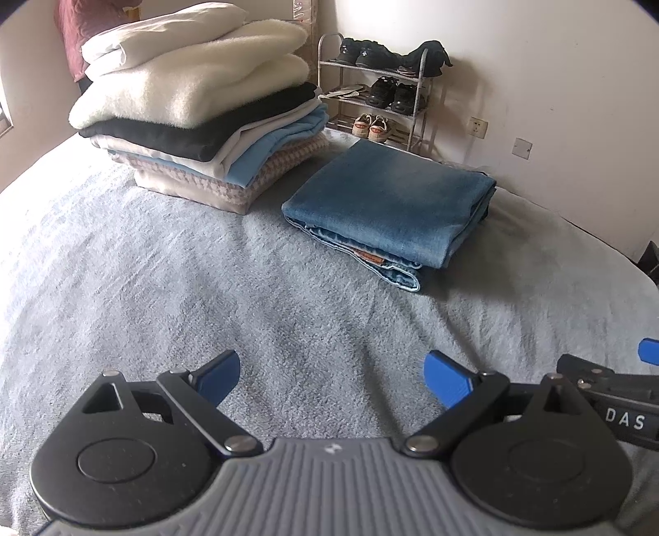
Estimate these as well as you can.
I want to know how far point x=352, y=369 is from the camera. I need it in mm. Answer: 250 mm
I want to know how far point x=147, y=340 is from point x=157, y=64. I need it in mm. Answer: 282 mm
Find the depth of point x=183, y=164. I need it in mm. Answer: 283 mm
What distance is point x=121, y=199 from the camera at (mm)? Answer: 354 mm
Tell me which of point x=496, y=170 and point x=232, y=209 sits nearer to the lens. Answer: point x=232, y=209
What's the length of the vector from point x=183, y=164 to point x=121, y=199 (mm)? Answer: 161 mm
